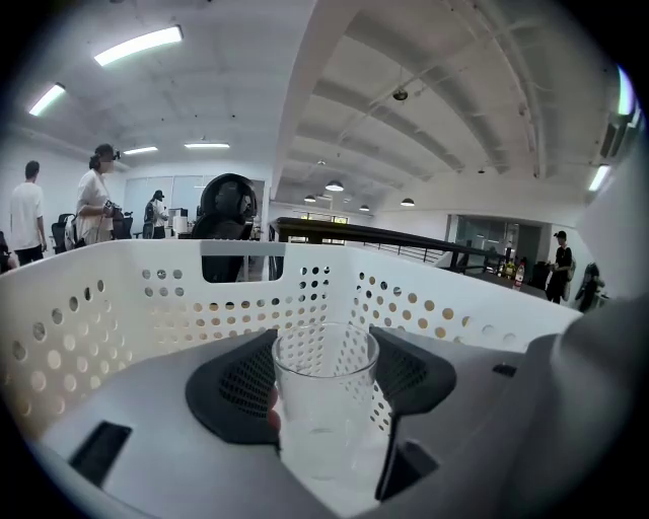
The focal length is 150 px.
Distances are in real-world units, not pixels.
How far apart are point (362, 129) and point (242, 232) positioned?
452.2 centimetres

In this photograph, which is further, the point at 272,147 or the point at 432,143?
the point at 272,147

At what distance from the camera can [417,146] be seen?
3624mm

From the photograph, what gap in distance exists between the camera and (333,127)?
3481 mm

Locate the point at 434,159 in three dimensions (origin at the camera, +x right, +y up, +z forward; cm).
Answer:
(386.2, 333.6, 406.2)

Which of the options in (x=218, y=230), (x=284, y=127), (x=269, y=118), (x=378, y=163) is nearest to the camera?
(x=218, y=230)

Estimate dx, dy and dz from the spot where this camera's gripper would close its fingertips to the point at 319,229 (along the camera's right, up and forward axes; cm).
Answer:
(-2.1, 18.3, 63.0)

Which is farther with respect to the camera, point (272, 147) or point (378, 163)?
point (378, 163)

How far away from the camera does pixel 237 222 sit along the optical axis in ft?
1.94

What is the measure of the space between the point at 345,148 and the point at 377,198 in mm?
4194

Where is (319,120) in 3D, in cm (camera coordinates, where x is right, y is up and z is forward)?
(-6.6, 354.9, 321.0)

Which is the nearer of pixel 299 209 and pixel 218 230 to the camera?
pixel 218 230

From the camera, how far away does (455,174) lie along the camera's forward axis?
4.43m

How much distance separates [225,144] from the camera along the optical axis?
3017mm

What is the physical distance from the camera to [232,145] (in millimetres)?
3905

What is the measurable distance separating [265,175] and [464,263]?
7.30 m

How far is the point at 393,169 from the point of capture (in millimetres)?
5450

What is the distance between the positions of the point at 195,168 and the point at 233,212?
5464mm

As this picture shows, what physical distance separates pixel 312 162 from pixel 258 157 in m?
1.98

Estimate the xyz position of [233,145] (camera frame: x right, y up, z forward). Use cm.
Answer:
(-288.0, 360.3, 391.7)

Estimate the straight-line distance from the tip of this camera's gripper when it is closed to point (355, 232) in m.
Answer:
0.76

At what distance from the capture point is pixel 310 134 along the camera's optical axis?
12.103 ft

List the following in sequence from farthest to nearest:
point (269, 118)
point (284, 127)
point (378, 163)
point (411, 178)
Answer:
point (411, 178)
point (378, 163)
point (269, 118)
point (284, 127)

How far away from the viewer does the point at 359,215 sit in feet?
24.64

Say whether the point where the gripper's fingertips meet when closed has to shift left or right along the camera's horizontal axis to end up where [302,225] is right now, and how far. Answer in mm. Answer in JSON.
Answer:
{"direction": "left", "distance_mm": 100}

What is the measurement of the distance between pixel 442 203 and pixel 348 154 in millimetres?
4227
